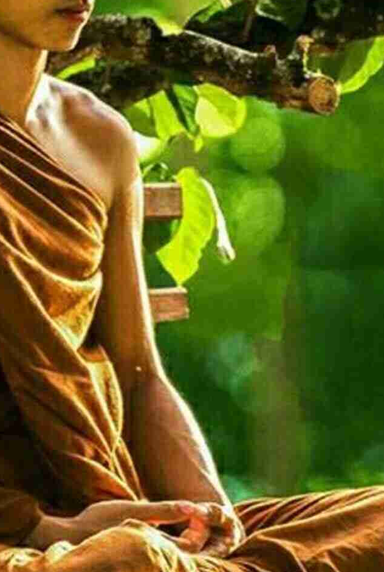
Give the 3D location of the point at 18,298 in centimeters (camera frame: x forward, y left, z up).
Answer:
(521, 18, -1)

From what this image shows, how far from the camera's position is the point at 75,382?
533 centimetres

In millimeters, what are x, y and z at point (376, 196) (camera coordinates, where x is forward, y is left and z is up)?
(13787, -501, 243)

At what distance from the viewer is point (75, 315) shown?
5477 mm

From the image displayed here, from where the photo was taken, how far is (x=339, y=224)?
13.8 m

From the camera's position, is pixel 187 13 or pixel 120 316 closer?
pixel 120 316

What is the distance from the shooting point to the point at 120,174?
18.6 feet

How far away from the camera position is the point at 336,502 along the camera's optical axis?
5.47m

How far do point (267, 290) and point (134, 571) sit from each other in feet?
29.6

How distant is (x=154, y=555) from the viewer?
4803 mm

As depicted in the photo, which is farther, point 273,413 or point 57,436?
point 273,413

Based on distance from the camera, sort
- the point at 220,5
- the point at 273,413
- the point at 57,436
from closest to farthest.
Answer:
the point at 57,436, the point at 220,5, the point at 273,413

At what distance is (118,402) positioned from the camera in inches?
219

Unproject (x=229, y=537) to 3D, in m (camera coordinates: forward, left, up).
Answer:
(5.30, -0.04, -0.26)

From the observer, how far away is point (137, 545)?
189 inches

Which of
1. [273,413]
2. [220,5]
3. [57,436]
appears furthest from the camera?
[273,413]

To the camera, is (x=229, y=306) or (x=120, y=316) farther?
(x=229, y=306)

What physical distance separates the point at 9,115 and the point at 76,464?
43 cm

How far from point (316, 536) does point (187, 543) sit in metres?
0.13

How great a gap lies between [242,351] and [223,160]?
0.56 m

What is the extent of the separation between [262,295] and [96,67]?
7034 mm

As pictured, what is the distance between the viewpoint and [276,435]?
530 inches

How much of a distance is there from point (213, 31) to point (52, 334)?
56.7 inches
